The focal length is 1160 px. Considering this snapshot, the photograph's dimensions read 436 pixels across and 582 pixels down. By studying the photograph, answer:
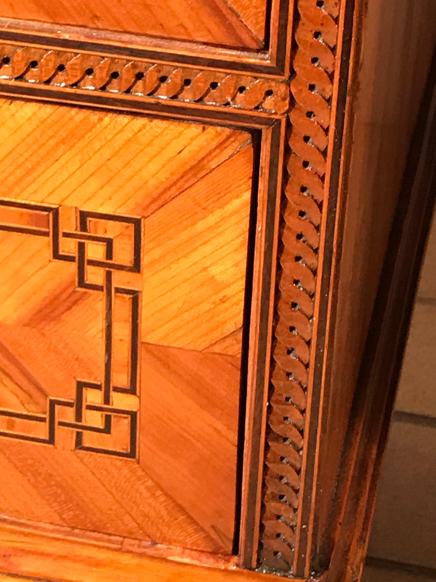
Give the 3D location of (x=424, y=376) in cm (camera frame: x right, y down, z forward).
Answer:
(19, 8, 105)

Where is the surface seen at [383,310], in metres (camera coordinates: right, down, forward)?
(0.12, 0.01, 0.86)

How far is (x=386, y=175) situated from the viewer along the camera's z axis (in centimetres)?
76

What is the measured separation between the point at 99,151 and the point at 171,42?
0.06m

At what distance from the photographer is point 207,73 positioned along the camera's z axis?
19.3 inches

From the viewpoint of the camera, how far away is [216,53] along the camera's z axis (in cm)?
49

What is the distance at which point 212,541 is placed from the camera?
62 cm

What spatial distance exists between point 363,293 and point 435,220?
0.56 metres

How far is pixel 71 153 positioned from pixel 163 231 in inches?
2.2

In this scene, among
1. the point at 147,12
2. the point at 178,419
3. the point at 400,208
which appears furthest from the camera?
the point at 400,208

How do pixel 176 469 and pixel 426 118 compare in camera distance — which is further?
pixel 426 118

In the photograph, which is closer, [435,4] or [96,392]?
[96,392]

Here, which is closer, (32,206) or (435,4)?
(32,206)

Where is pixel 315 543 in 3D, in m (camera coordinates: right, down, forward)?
(0.05, 0.13, 0.62)

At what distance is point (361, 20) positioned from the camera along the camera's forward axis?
0.47m

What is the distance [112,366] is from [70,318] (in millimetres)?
32

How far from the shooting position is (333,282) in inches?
21.0

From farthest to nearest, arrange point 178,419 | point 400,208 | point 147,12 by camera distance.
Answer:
point 400,208
point 178,419
point 147,12

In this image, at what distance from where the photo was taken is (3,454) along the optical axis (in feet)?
2.01

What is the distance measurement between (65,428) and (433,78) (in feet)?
2.14

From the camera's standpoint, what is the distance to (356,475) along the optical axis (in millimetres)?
711

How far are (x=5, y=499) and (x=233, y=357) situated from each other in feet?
0.53

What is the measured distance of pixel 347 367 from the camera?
679 mm
